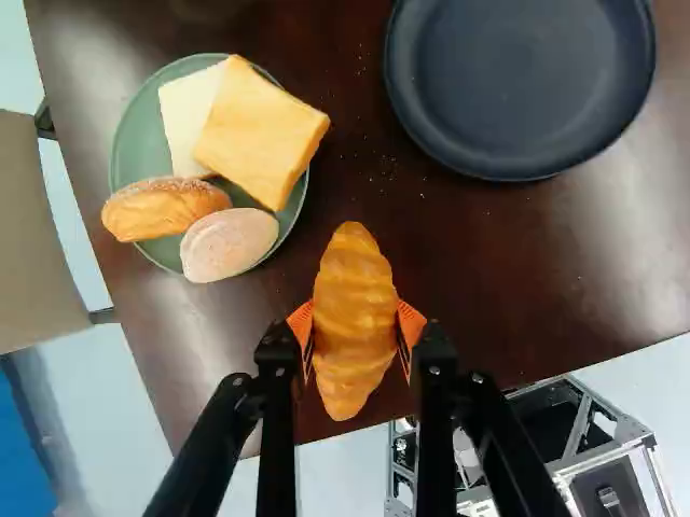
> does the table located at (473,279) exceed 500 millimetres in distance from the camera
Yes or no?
no
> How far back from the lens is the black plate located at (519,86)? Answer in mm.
The camera is 256 millimetres from the black plate located at (519,86).
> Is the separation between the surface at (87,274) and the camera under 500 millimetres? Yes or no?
no
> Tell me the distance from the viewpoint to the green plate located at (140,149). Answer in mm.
The green plate located at (140,149) sits about 315 millimetres away.
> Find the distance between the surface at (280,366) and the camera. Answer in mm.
About 124 millimetres from the camera.
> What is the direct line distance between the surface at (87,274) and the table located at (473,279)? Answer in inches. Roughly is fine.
Just about 66 inches.
